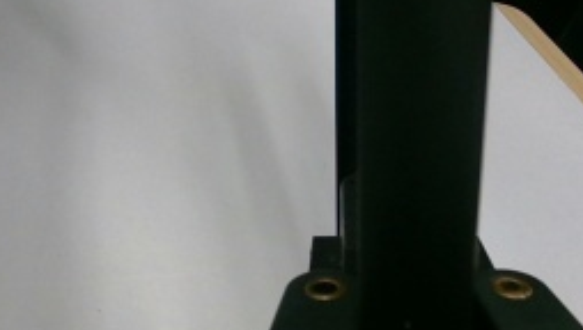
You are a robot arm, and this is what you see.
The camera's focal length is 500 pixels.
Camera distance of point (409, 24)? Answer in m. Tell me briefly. Along the camera's viewing axis, point (409, 24) is 0.045 m out.
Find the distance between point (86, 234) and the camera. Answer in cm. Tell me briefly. Relative to the camera, point (86, 234) sits at a depth of 22.3 cm.
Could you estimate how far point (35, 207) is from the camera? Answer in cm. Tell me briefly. From the lens, point (35, 207) is about 22.7 cm away.
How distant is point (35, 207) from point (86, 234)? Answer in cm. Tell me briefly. Taking depth into account, point (86, 234) and point (35, 207) are 2.5 cm apart.
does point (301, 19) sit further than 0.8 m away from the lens No.
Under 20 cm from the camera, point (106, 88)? No.
